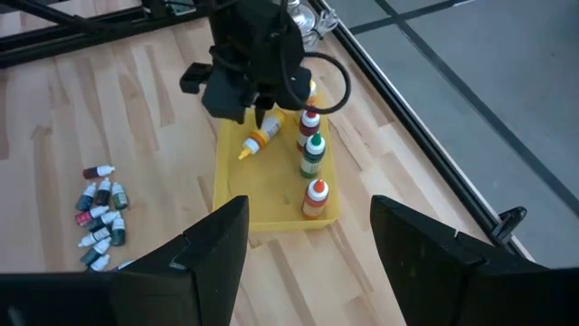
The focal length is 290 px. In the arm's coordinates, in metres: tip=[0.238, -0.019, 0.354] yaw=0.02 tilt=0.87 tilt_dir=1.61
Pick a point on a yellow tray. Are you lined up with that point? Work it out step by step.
Yellow tray: pixel (262, 196)
Spot straight below the gripper: (301, 294)
Offset right in the image ≈ -0.062 m
Offset up in the image ≈ 0.154 m
Image right, in the arm's axes = (cos(yaw), sin(yaw)) = (cos(0.02), sin(0.02)) = (1.000, 0.020)
Image up, in the arm's axes = (-sin(yaw), cos(yaw)) = (-0.020, 1.000)
Move = offset right × image right + offset up × image up = -0.062 × (1.000, 0.020) + 0.154 × (-0.020, 1.000) = (-0.065, 0.153) m
New position = tip + move = (0.238, -0.019) + (-0.065, 0.153) = (0.173, 0.134) m
Distance to move = √((-0.065)² + 0.153²) = 0.166 m
Lined up (within 0.02 m)? 0.166 ≥ 0.02, so no
